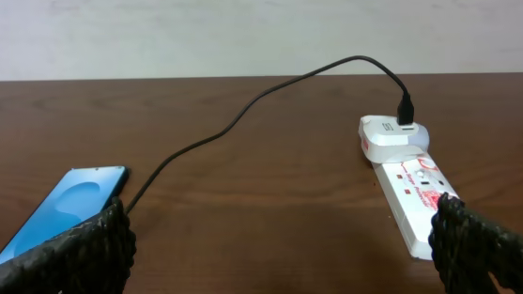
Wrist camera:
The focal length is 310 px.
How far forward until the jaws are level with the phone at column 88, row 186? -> Around 21.4 cm.
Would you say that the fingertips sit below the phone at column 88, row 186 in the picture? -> Yes.
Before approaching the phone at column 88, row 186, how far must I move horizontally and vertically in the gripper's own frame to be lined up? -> Left by 21.9 cm and down by 14.0 cm.
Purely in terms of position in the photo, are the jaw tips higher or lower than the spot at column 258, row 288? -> Higher.
